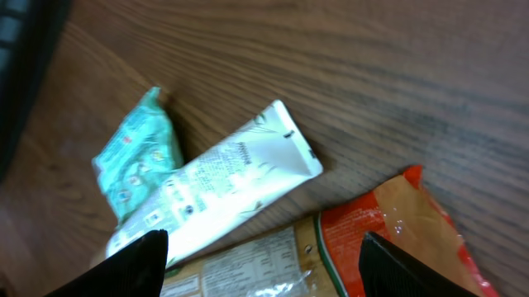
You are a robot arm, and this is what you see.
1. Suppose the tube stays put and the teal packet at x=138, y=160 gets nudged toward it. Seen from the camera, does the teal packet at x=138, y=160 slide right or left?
right
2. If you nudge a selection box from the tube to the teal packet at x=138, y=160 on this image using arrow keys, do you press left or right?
left
